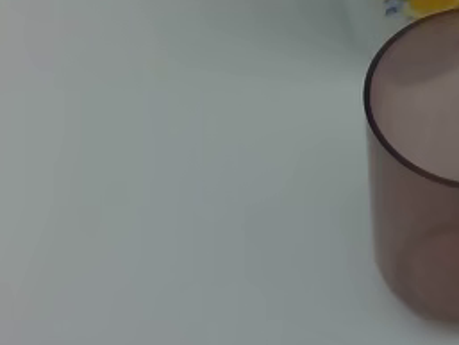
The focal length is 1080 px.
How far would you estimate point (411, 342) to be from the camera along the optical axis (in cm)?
38.4

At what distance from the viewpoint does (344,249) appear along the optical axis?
40.9 cm

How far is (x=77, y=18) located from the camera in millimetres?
492

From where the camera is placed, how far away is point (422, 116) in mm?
355

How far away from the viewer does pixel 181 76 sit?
46.7 centimetres

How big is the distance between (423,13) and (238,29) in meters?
0.095

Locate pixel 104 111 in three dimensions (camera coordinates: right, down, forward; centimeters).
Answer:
(-5.2, -2.5, 45.9)

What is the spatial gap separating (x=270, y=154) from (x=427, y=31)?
0.116m

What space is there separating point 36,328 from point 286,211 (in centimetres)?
10.3

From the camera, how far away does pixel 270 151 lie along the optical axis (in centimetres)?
44.0

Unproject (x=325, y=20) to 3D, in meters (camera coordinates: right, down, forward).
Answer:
(0.043, -0.067, 0.479)

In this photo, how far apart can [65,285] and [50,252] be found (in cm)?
1.6

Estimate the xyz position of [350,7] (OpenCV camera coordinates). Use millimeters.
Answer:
(48, -65, 429)

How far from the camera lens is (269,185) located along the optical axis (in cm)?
43.0

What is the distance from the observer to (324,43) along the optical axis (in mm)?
471

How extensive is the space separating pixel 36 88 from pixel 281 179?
11.6 centimetres

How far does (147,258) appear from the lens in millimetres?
415

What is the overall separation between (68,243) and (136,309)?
0.135 ft
